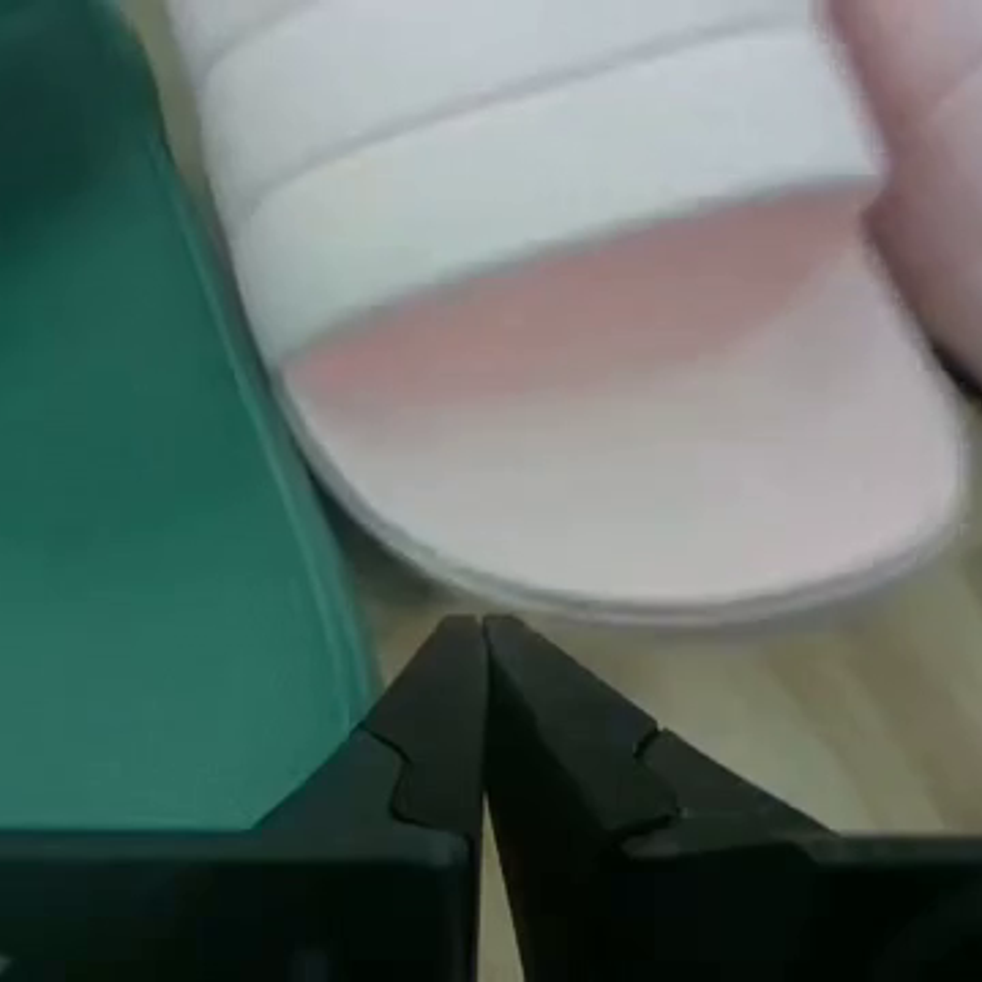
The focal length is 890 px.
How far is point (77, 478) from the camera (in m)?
0.134
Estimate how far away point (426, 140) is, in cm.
11.4
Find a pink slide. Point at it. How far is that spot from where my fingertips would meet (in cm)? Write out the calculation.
Where the fingertips would meet: pixel (481, 647), depth ≈ 10.9 cm
Pink slide: pixel (546, 186), depth ≈ 11.1 cm
Forward = object depth - fingertip depth = 11.1 - 10.9 = 0.2 cm
Right of the fingertips ≈ 0.9 cm
Down from the fingertips ≈ -5.7 cm
Total distance = √(forward² + right² + down²) = √(0.2² + 0.9² + (-5.7)²) = 5.8 cm
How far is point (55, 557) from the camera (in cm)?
13.1
